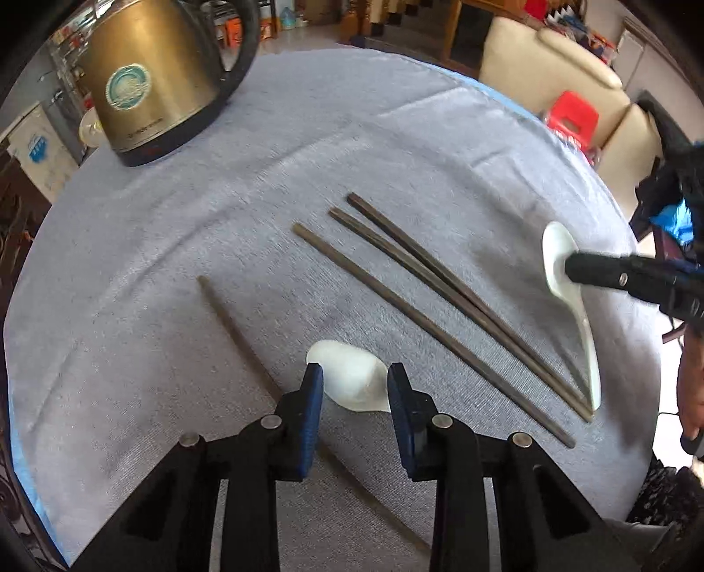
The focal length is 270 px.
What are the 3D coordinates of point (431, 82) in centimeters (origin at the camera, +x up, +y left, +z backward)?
(34.0, -12.4, -30.0)

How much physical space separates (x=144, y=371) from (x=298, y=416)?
131mm

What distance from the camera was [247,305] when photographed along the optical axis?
0.509 feet

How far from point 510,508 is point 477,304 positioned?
13.7cm

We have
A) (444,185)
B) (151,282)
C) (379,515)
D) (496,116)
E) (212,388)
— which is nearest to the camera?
(379,515)

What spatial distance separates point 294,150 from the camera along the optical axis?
20.9 cm

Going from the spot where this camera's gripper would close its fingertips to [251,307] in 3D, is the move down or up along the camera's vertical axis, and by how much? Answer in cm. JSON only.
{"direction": "up", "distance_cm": 3.1}

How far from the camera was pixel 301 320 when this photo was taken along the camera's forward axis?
0.154 m

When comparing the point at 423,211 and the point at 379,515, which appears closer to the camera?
the point at 379,515

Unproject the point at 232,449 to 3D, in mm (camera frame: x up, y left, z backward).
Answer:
(-42, 34, -64)

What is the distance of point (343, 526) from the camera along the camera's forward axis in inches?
4.36

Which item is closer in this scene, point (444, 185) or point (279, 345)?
point (279, 345)

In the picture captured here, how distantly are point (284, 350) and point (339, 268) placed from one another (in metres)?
0.061

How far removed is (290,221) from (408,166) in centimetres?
11.3

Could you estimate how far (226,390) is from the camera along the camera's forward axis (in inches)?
5.36

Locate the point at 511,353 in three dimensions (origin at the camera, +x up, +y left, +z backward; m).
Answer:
(-0.034, -0.104, -0.151)

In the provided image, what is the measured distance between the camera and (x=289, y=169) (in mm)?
199

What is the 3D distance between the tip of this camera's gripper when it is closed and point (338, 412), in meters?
0.026

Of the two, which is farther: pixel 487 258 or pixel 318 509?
pixel 487 258

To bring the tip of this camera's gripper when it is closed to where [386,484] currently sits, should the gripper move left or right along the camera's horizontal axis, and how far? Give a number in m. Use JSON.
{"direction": "right", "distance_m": 0.019}

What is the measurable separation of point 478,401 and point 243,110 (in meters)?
0.365

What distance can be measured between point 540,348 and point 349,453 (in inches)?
5.68

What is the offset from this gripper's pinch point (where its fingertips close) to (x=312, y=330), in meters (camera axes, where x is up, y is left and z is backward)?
(0.019, 0.022, -0.022)

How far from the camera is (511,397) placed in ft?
0.462

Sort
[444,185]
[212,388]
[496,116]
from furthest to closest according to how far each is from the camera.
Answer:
1. [496,116]
2. [444,185]
3. [212,388]

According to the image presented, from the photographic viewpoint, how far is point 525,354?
0.151 meters

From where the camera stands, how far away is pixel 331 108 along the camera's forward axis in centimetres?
24.2
